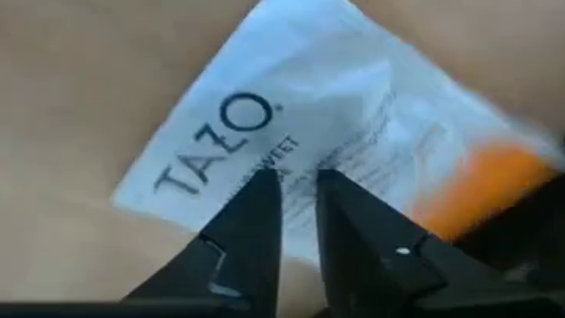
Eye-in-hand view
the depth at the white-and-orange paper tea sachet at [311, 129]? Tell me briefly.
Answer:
It's about 0.11 meters away.
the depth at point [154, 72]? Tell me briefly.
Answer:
It's about 0.10 meters away.
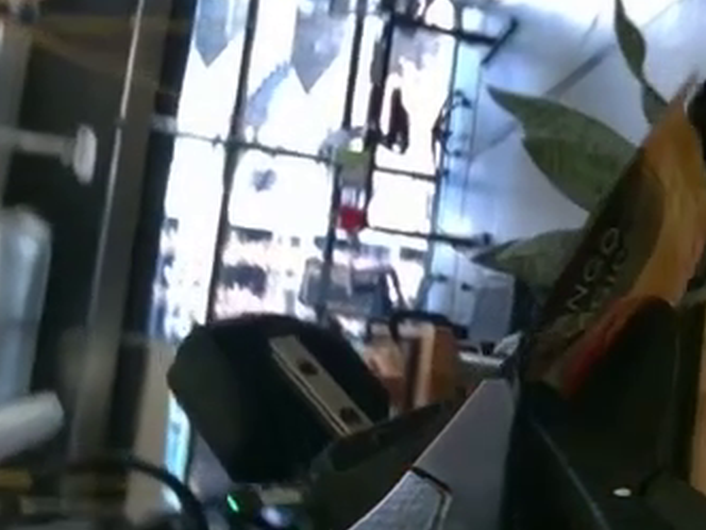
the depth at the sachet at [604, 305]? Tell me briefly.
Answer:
It's about 0.12 meters away.
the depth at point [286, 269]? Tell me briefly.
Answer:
It's about 3.87 meters away.
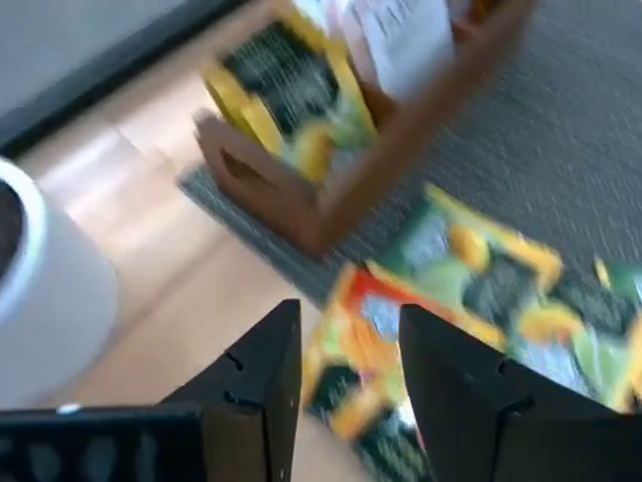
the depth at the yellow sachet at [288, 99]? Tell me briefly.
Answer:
It's about 0.20 meters away.
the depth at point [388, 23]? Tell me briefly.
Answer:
It's about 0.22 meters away.
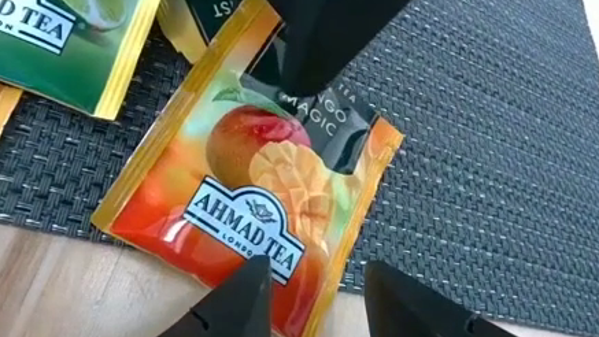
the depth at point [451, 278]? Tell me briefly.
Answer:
It's about 0.14 meters away.
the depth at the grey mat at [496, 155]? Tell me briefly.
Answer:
It's about 0.18 meters away.
